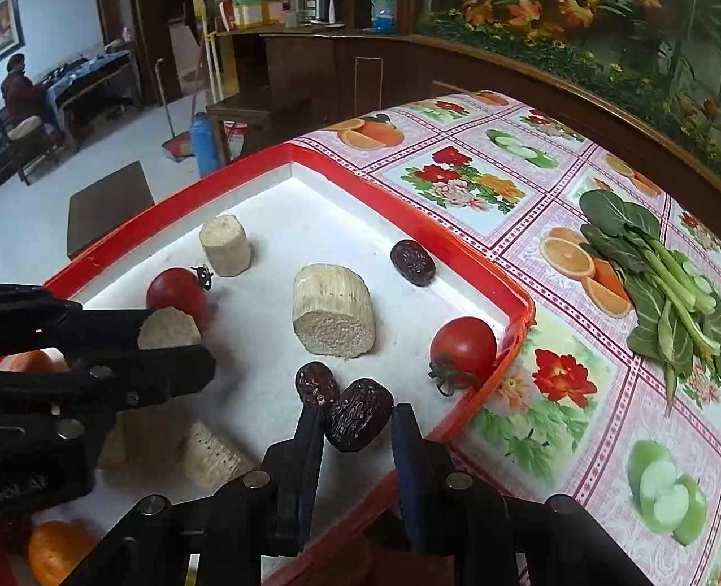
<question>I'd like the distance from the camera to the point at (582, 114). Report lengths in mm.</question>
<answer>Looks like 774 mm.</answer>
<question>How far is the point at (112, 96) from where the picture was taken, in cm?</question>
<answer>Maybe 244.2 cm.</answer>
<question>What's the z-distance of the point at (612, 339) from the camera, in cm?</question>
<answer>Its depth is about 17.6 cm.</answer>
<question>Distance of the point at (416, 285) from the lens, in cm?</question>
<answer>The camera is 19.1 cm from the point at (416, 285).</answer>
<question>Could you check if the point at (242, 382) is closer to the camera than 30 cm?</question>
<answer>Yes</answer>
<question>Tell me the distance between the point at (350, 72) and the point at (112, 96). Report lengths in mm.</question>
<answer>Straight line: 3059 mm.</answer>
